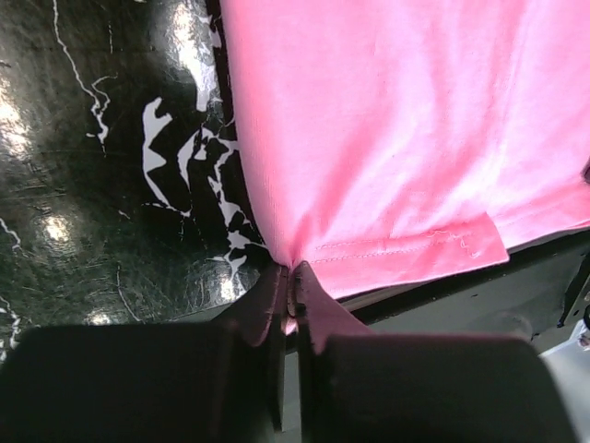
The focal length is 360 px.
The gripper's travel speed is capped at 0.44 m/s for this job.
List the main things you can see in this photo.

pink cloth, black marbled surface, dark gripper fingers

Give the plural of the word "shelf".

shelves

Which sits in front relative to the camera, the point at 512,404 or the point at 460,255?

the point at 512,404

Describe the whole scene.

A dark gripper reaches in from the bottom of the view, with its tips at the edge of a pink fabric item. The fabric lies on a glossy black surface with white, vein-like markings. Bright reflections show on the left side of the surface.

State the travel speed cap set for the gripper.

The gripper's travel speed is capped at 0.44 m/s.

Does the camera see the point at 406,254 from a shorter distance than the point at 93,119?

no

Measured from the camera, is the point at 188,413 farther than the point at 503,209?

no

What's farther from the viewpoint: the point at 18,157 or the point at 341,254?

the point at 341,254

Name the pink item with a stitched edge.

a piece of cloth, possibly a garment

